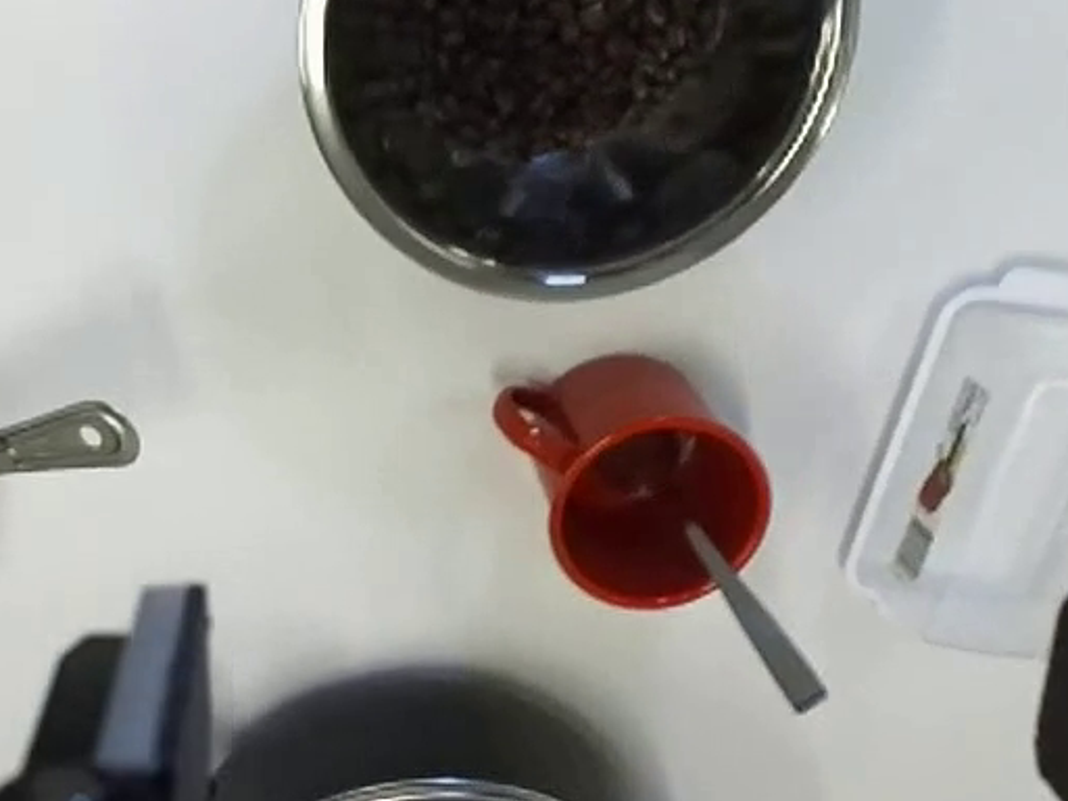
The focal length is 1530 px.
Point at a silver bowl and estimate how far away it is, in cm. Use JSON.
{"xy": [678, 192], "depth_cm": 60.4}
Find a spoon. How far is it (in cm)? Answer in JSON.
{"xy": [781, 658], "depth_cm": 64.6}
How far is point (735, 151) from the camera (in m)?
0.595
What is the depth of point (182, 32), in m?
0.612
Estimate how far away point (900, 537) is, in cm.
73.9
